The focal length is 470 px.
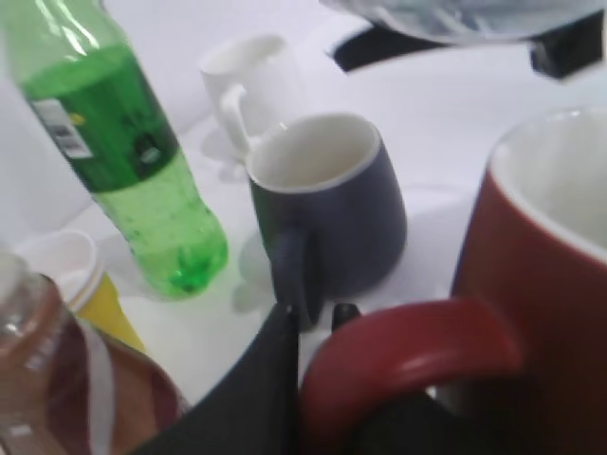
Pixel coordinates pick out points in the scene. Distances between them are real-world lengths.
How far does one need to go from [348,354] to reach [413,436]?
0.01 metres

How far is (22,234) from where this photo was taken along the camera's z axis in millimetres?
408

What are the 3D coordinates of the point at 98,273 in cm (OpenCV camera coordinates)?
(-10.2, 3.1, 23.4)

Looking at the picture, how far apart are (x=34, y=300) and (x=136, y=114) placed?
0.14 meters

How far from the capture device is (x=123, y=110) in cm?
24.1

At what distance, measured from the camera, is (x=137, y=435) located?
0.518ft

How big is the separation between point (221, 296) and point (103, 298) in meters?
0.09

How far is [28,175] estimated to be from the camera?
1.326 feet

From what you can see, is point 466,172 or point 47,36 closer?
point 47,36

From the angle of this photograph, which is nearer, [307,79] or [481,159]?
[481,159]

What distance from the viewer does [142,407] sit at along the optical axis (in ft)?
0.53

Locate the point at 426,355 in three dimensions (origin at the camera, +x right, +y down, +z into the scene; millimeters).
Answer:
(17, 21, 66)

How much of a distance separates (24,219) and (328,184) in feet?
1.01

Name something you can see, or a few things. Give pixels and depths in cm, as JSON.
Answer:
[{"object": "handle", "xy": [408, 352], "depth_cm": 6.7}, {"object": "white mug", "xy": [251, 80], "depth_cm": 38.5}]

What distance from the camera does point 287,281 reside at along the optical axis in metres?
0.22

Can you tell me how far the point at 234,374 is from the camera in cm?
8.3

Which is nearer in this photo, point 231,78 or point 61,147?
point 61,147

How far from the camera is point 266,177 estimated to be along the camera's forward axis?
0.895 ft
